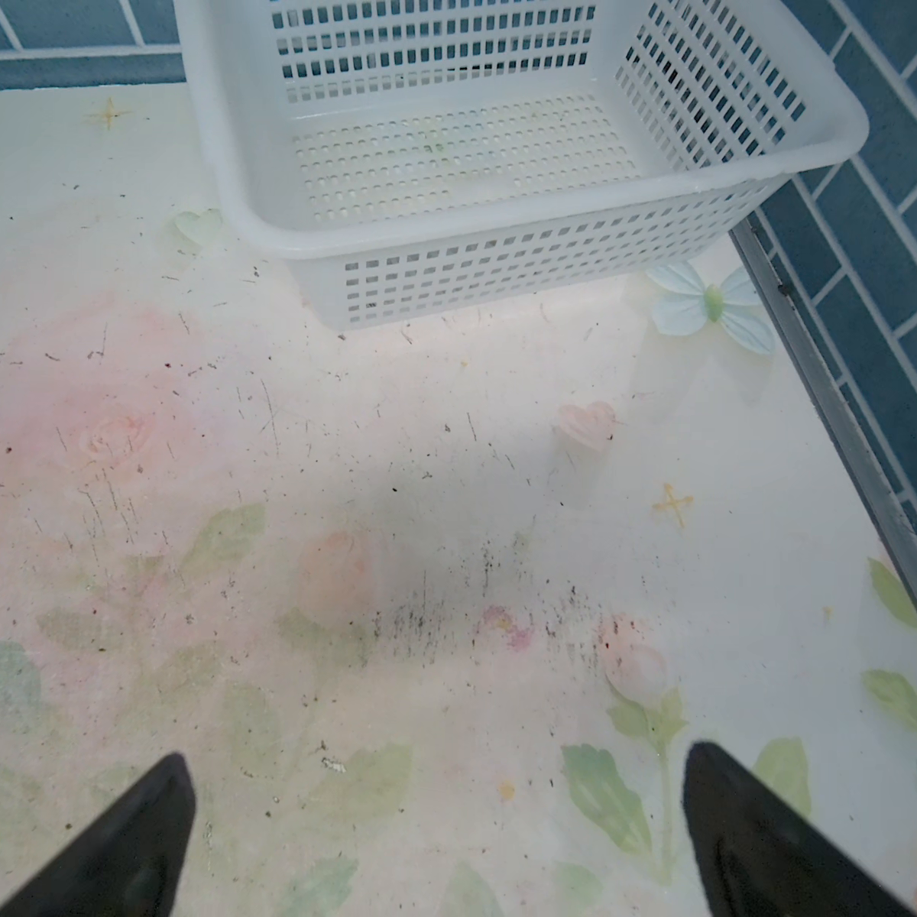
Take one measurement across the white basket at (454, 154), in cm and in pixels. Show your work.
Actual size ~ 31.3 cm
Edges: (209, 164), (830, 164)
Size in pixels = 830 - 209 = 621 px
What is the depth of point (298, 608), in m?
0.270
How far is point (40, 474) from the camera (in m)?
0.289
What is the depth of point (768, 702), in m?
0.268
